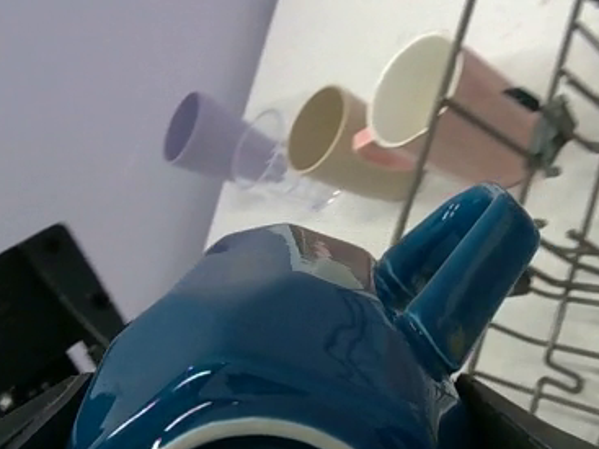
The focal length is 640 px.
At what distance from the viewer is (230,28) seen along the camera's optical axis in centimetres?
94.0

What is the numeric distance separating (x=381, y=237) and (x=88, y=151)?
0.432 metres

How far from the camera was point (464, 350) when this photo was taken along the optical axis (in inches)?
4.98

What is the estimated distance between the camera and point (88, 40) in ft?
2.707

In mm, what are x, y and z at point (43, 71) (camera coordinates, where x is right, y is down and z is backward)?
(-315, -187, -793)

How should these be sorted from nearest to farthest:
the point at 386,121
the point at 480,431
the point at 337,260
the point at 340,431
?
the point at 340,431, the point at 480,431, the point at 337,260, the point at 386,121

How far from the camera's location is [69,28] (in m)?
0.810

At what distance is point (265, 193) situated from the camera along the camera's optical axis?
0.777m

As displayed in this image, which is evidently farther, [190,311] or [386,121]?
[386,121]

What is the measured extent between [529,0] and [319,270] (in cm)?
48.5

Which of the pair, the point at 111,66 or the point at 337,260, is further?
the point at 111,66

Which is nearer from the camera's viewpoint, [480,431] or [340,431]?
[340,431]

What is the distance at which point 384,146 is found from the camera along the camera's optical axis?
17.27 inches

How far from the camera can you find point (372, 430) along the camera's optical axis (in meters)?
0.084

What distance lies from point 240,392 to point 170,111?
839mm

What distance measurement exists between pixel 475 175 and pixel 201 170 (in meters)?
0.354

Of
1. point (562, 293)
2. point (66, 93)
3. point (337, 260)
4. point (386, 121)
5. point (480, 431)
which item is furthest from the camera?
point (66, 93)

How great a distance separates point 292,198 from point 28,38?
379 mm

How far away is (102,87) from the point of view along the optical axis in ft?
2.738

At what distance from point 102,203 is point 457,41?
603mm

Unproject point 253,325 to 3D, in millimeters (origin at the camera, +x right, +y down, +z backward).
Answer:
(-7, 16, -98)

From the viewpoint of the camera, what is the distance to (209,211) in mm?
922

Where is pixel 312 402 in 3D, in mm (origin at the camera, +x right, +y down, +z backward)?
(2, 24, -84)
